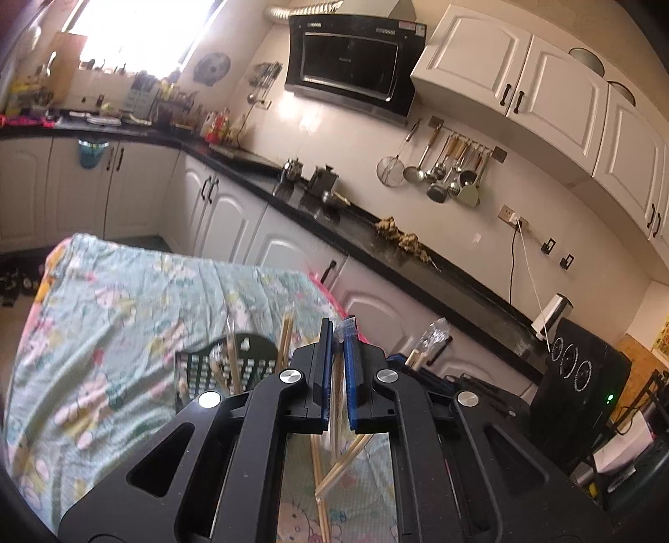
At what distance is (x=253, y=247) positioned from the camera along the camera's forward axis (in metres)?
1.026

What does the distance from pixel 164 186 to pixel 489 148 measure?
1817 mm

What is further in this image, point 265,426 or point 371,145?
point 371,145

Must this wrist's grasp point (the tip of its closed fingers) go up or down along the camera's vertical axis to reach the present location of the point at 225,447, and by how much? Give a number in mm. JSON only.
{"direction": "down", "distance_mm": 17}

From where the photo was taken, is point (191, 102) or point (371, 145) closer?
point (371, 145)

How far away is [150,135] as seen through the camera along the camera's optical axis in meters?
1.010

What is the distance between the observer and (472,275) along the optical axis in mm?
1156

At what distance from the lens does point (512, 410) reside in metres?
0.129

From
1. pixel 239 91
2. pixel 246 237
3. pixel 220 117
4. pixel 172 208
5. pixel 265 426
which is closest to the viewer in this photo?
pixel 265 426

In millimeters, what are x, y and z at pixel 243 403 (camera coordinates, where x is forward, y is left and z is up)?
(71, 29, -44)

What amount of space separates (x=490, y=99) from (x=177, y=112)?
6.299ft

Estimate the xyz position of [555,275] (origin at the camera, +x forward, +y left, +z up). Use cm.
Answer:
(94.7, -112.4, -4.5)

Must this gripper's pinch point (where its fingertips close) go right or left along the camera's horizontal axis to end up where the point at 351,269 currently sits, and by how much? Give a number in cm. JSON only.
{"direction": "right", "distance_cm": 5.8}

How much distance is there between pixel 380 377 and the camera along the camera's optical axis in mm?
77

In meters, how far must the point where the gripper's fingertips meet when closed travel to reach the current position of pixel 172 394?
0.326

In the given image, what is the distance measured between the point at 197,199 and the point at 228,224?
0.952ft

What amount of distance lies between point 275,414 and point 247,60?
95.06 inches

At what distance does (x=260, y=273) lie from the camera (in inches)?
28.64

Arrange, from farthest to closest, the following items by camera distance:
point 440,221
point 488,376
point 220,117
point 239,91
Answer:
point 239,91 → point 220,117 → point 440,221 → point 488,376

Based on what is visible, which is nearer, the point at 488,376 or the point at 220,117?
the point at 488,376

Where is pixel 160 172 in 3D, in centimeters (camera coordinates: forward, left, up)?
(117.8, 100.9, 54.4)

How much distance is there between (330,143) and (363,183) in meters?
0.332

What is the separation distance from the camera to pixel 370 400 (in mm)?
71

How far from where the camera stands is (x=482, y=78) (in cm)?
72.4

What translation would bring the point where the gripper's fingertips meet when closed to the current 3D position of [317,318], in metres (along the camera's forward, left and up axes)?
(0.529, 0.042, -0.101)

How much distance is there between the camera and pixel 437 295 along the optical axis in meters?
0.737

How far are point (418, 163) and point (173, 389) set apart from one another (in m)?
1.327
